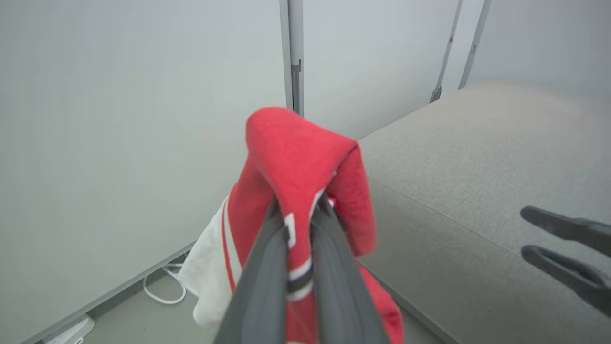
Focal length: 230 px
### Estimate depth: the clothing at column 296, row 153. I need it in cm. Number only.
8

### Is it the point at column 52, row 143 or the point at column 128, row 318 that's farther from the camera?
point at column 128, row 318

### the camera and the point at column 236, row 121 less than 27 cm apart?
no

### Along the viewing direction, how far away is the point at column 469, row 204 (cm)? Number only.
37

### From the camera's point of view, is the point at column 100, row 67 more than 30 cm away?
yes

